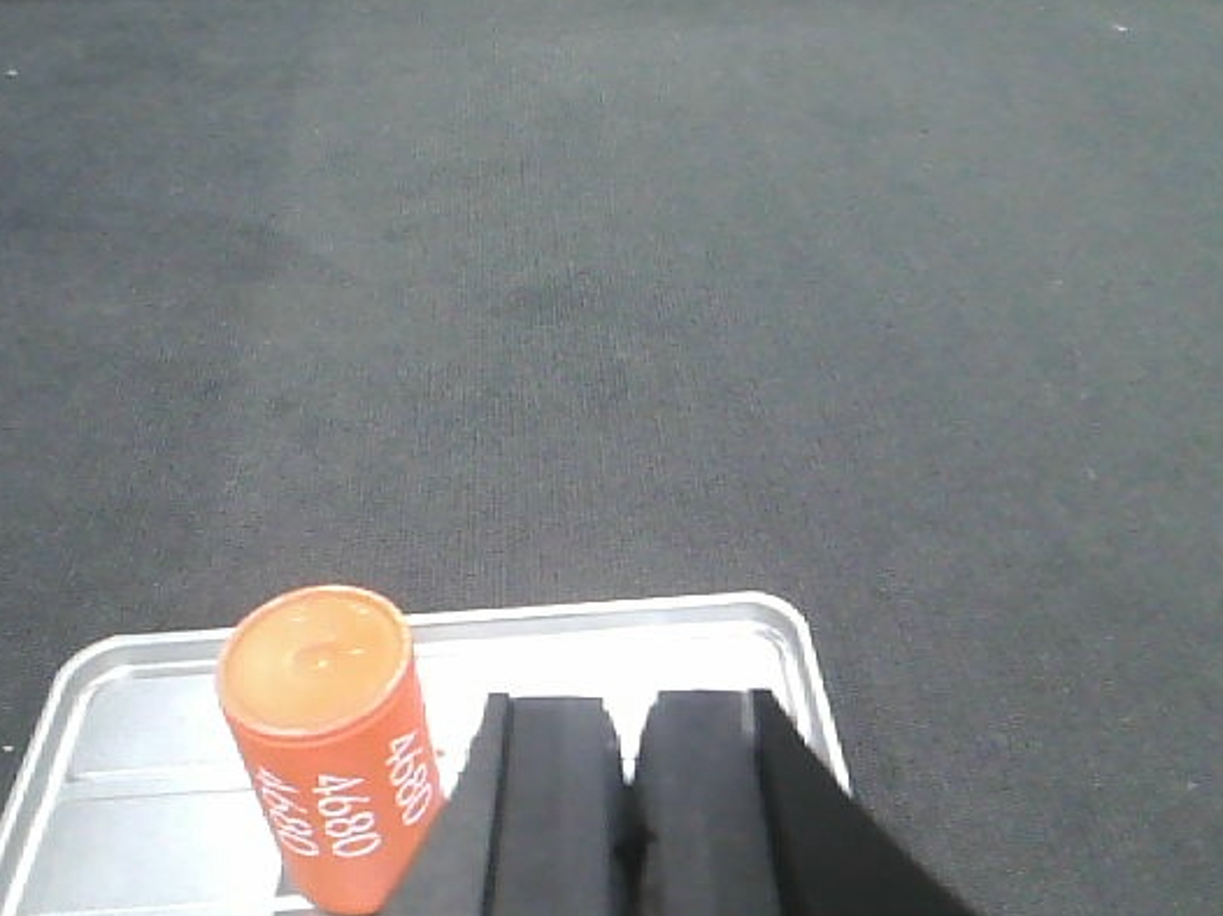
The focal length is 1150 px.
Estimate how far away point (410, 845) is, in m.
0.288
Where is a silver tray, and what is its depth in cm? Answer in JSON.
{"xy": [129, 724], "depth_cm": 34.3}
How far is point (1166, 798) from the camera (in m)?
0.328
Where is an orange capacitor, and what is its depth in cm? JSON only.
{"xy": [331, 749], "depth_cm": 25.6}
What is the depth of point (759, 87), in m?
0.693
